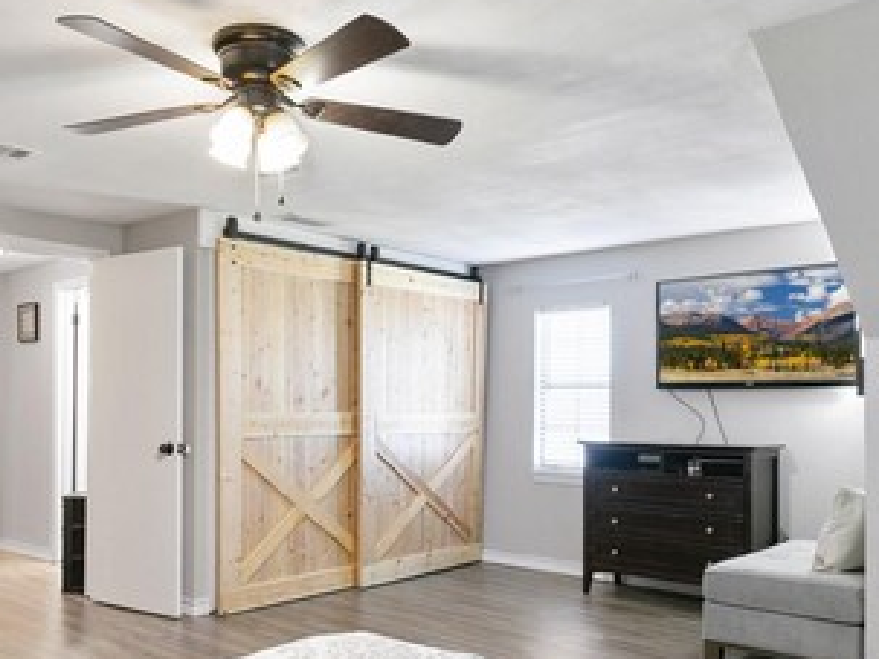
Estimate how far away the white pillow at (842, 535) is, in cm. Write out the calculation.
Opposite edges: (843, 488), (838, 573)
Actual size ≈ 40.3 cm
Apparent size = √((843 − 838)² + (573 − 488)²) = 85 px
Focal length ≈ 860 px
Distance from the camera = focal length × actual size ÷ apparent size = 860 × 40.3 ÷ 85 = 407.7 cm
